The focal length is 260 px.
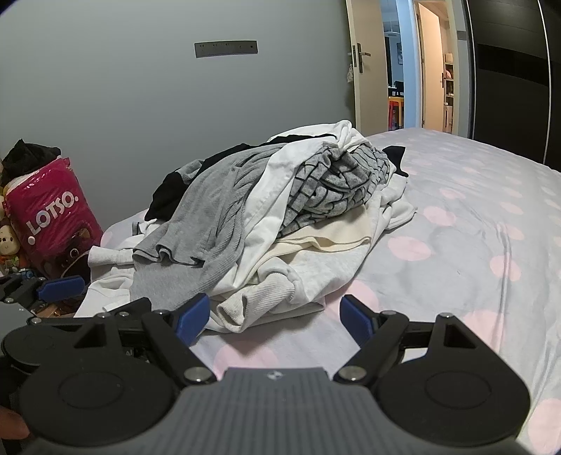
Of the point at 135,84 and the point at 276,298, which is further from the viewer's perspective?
the point at 135,84

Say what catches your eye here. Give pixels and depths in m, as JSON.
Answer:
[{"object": "white ribbed cuff", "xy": [252, 300], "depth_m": 0.242}, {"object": "bed", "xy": [455, 227], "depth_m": 0.404}]

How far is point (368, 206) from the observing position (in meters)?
0.399

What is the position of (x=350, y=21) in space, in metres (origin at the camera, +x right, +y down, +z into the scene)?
(0.550, -1.550, 1.379)

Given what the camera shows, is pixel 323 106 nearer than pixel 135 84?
No

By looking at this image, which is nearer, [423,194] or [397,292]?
[397,292]

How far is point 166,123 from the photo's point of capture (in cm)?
110.7

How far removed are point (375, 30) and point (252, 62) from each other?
120.9 cm

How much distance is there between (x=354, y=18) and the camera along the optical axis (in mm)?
1387

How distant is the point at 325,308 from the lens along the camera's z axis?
29.9 cm

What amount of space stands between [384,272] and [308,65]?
1.582 metres

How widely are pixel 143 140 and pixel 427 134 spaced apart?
1413 mm

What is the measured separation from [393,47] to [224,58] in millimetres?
3066

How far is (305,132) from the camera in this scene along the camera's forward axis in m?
0.586

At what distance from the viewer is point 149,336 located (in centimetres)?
7.4

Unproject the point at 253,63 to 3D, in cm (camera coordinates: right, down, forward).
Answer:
(-11.5, -94.4, 122.4)

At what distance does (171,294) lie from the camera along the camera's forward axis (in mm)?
285

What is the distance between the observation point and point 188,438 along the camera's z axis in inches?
1.40
